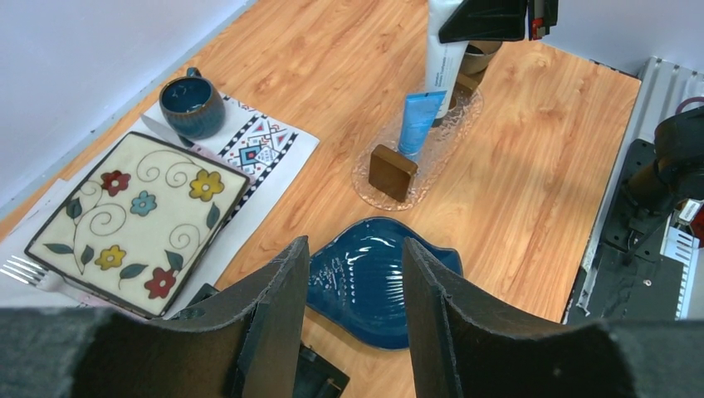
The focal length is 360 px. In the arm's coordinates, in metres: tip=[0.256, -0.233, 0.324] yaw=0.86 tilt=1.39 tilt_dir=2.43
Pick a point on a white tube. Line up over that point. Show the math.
White tube: pixel (443, 55)
Where the gripper would land: (362, 341)
Offset right in the picture ≈ 0.087 m
Offset up in the picture ≈ 0.257 m
Picture right, in the arm's axes = (cos(yaw), sin(yaw)) = (cos(0.86), sin(0.86)) = (0.652, 0.758)
Picture up, in the arm's axes = (-sin(yaw), cos(yaw)) = (-0.758, 0.652)
Move = offset right × picture right + offset up × picture up = 0.087 × (0.652, 0.758) + 0.257 × (-0.758, 0.652) = (-0.138, 0.234) m
New position = tip + move = (0.256, -0.233) + (-0.138, 0.234) = (0.118, 0.001) m
Length of the move = √((-0.138)² + 0.234²) = 0.272 m
Lined up to begin with (within 0.02 m)? 0.272 ≥ 0.02, so no
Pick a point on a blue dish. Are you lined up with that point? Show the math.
Blue dish: pixel (355, 288)
Where the gripper would land: (362, 341)
Offset right in the picture ≈ -0.008 m
Offset up in the picture ≈ 0.063 m
Picture right, in the arm's axes = (cos(yaw), sin(yaw)) = (cos(0.86), sin(0.86)) = (0.652, 0.758)
Picture up, in the arm's axes = (-sin(yaw), cos(yaw)) = (-0.758, 0.652)
Move = offset right × picture right + offset up × picture up = -0.008 × (0.652, 0.758) + 0.063 × (-0.758, 0.652) = (-0.053, 0.035) m
New position = tip + move = (0.256, -0.233) + (-0.053, 0.035) = (0.203, -0.198) m
Length of the move = √((-0.053)² + 0.035²) = 0.064 m
Lined up (within 0.02 m)? 0.064 ≥ 0.02, so no
